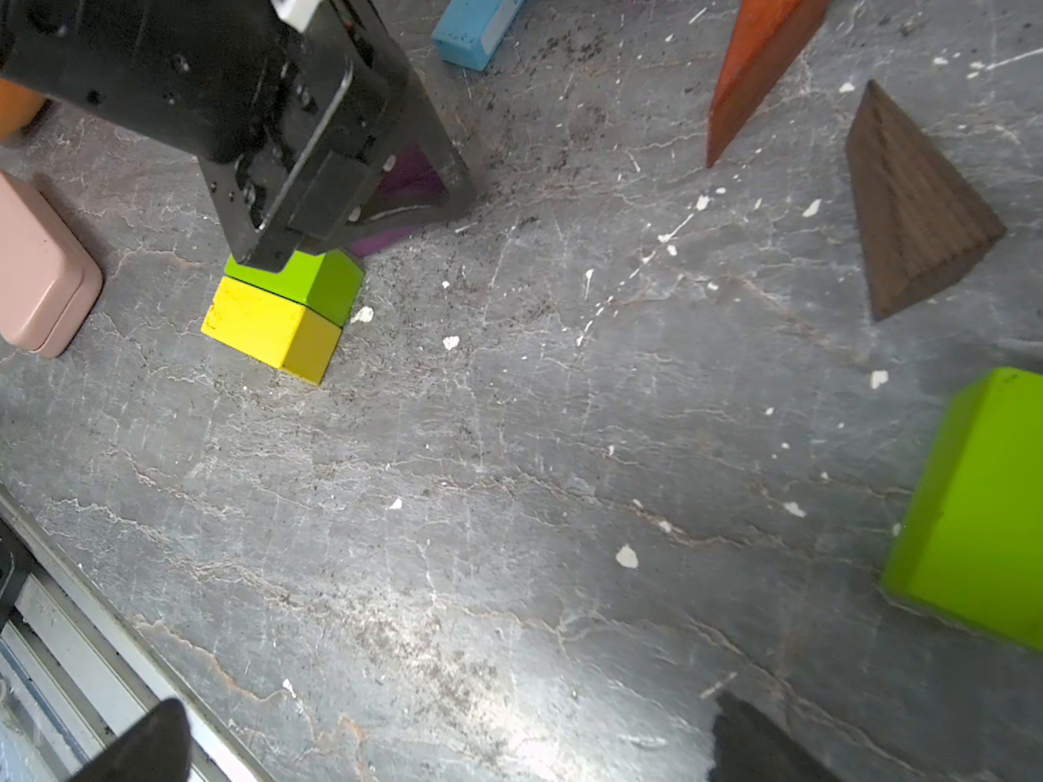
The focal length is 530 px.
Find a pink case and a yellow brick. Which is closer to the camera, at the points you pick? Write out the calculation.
Pink case: pixel (31, 272), depth ≈ 34.2 cm
Yellow brick: pixel (256, 320), depth ≈ 24.9 cm
Comparison: 24.9 < 34.2
Closer to the camera: yellow brick
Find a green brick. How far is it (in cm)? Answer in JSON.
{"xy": [1041, 442], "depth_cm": 13.1}
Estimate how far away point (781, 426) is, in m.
0.180
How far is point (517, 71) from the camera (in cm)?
25.5
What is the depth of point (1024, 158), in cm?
16.9
